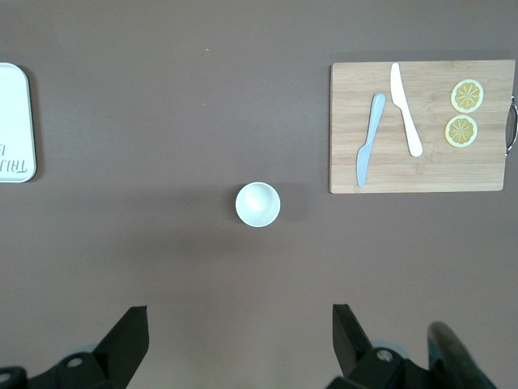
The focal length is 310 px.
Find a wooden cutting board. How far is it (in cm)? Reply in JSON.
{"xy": [422, 174], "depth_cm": 59.9}
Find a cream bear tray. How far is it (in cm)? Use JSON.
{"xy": [16, 113], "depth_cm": 58.7}
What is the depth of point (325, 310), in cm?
64.9
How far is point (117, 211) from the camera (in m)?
0.620
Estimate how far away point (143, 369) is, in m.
0.667
